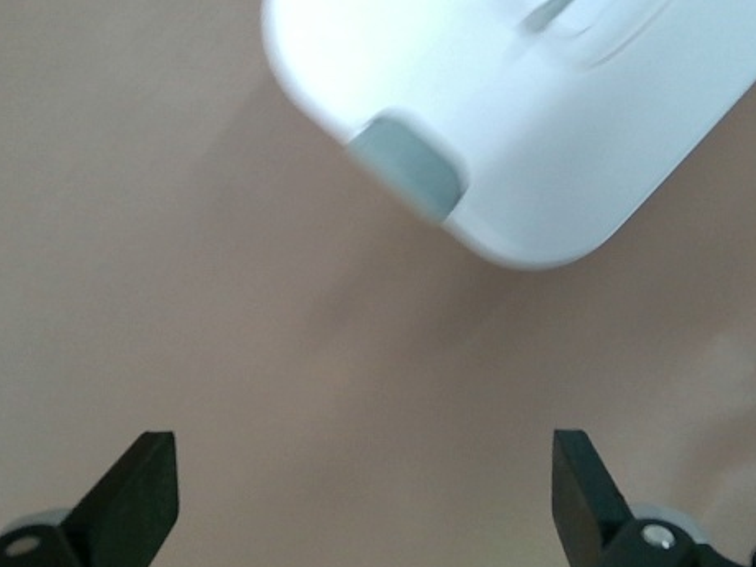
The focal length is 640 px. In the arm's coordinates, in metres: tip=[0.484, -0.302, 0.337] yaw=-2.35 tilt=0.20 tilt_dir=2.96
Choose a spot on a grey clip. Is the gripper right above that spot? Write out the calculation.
Grey clip: pixel (410, 163)
Where the gripper would land: (343, 180)
Gap right in the picture ≈ 0.033 m
Gap up in the picture ≈ 0.039 m
Picture right, in the arm's axes = (cos(yaw), sin(yaw)) = (cos(-2.35), sin(-2.35)) = (-0.703, -0.711)
Picture up, in the arm's axes = (-sin(yaw), cos(yaw)) = (0.711, -0.703)
Move = gap right · picture right + gap up · picture up = 0.033 · (-0.703, -0.711) + 0.039 · (0.711, -0.703) = (0.005, -0.051) m
Goal = tip + move = (0.484, -0.302) + (0.005, -0.051) = (0.489, -0.353) m
Length of the move = √(0.005² + (-0.051)²) = 0.051 m
Lined up (within 0.02 m)? 0.051 ≥ 0.02, so no
